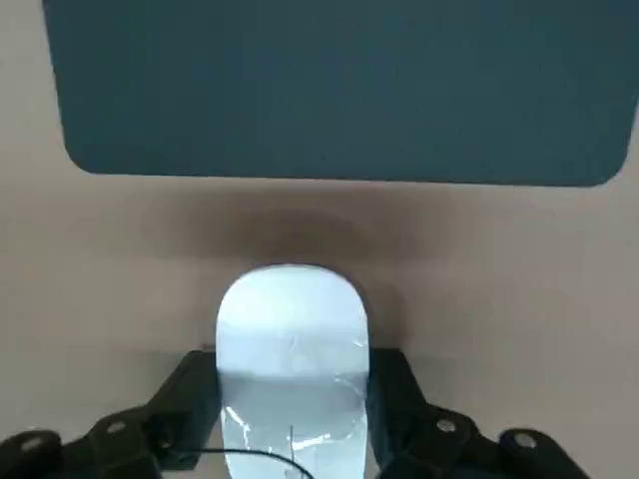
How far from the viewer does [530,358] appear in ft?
0.510

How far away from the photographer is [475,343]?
0.156 metres

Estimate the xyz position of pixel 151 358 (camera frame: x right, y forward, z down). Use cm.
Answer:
(-7.7, 17.2, 5.2)

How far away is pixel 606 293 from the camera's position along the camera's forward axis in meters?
0.146

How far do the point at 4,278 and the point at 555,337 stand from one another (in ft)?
0.769

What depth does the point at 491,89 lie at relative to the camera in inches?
5.16

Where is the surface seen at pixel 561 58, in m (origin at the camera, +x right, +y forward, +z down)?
(0.079, 0.127, -0.061)

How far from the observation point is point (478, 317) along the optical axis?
153 mm

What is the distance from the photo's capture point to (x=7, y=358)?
0.180 metres

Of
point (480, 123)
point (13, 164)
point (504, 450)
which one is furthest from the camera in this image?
point (13, 164)

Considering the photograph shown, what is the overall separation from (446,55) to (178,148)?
0.102 metres

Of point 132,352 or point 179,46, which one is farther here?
point 132,352

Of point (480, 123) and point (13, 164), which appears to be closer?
point (480, 123)

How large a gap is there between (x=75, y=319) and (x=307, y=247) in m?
0.111

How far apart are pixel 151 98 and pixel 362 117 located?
0.079 m

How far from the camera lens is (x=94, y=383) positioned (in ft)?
0.586

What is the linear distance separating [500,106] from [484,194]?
3.1cm

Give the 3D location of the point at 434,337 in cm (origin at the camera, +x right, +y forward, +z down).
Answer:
(4.6, 15.7, 3.8)

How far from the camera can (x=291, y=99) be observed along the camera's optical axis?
0.453 ft

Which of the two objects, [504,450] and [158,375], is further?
[158,375]

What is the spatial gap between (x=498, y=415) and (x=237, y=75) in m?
0.172

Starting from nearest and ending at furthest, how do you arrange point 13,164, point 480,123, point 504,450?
1. point 504,450
2. point 480,123
3. point 13,164

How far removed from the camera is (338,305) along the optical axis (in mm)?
132
